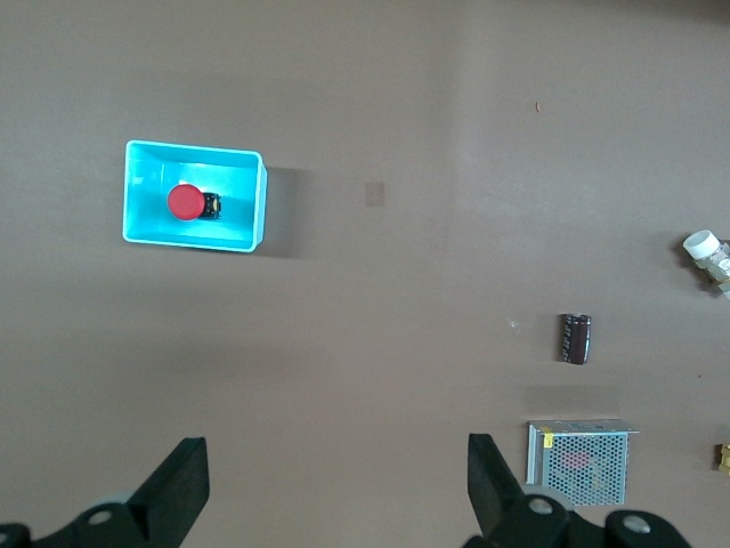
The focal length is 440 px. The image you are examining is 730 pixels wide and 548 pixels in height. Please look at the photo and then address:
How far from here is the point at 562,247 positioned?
1.866ft

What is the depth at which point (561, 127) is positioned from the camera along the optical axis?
1.811ft

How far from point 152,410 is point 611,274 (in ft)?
2.05

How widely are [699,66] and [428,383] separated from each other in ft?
1.73

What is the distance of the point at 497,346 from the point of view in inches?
22.80

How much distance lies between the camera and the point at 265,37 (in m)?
0.53

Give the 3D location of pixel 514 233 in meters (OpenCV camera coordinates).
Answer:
(0.187, -0.058, 0.564)

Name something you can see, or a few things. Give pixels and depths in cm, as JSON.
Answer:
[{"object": "cyan bin", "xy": [194, 152], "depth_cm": 48.5}]

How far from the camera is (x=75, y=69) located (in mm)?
520

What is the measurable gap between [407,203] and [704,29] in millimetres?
426

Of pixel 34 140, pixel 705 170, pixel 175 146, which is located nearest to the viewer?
pixel 175 146

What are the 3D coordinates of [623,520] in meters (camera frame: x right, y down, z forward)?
(0.057, 0.054, 0.098)

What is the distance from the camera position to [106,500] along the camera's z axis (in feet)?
1.89

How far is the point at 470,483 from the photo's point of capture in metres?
0.15

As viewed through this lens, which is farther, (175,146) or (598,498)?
(598,498)

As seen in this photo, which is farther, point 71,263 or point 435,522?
point 435,522

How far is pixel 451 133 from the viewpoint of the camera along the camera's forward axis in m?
0.55

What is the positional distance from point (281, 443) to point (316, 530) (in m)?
0.13
